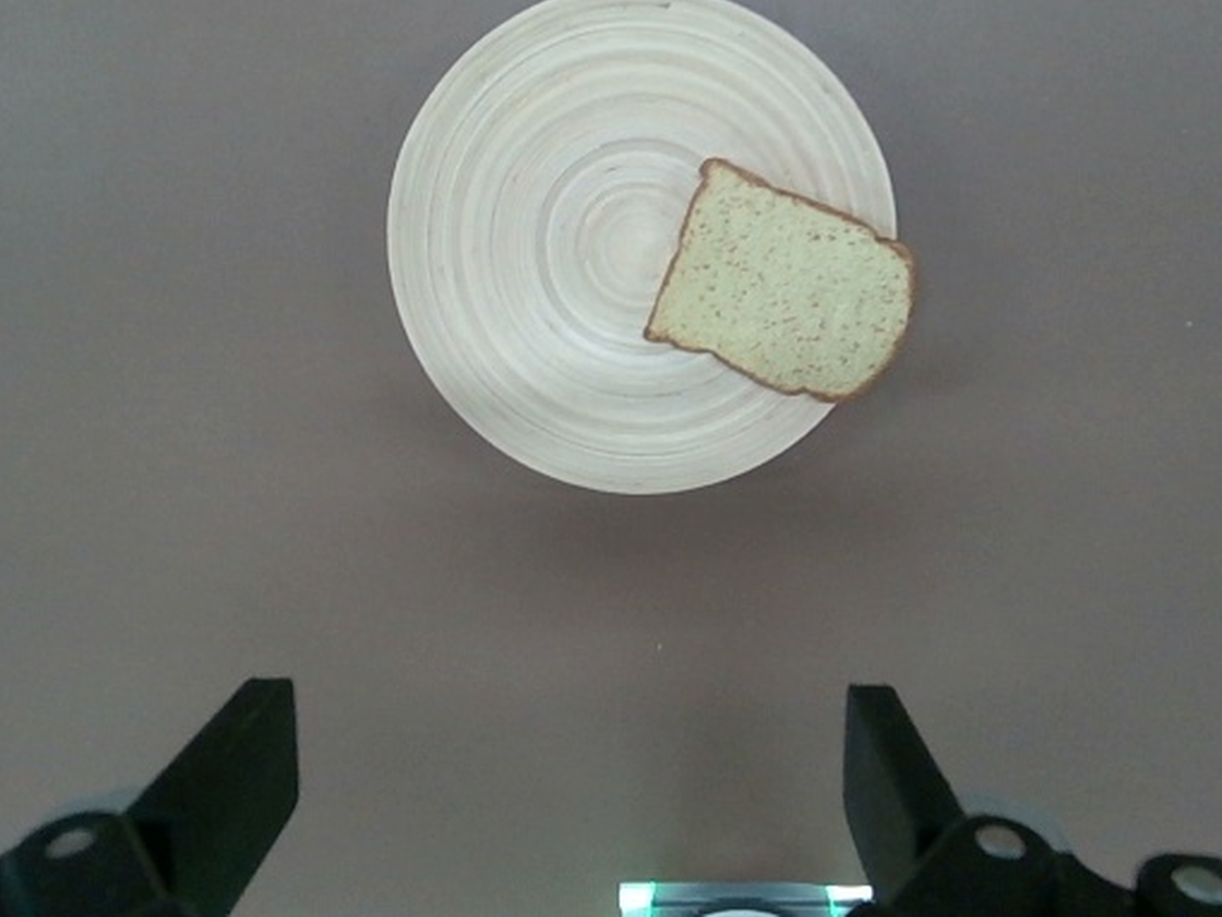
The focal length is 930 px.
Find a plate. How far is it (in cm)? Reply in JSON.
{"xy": [555, 246], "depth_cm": 57.6}
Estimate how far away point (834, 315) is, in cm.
53.0
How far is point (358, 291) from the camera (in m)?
0.600
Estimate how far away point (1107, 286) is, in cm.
56.6
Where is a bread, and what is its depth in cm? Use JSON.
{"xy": [786, 282], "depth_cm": 53.5}
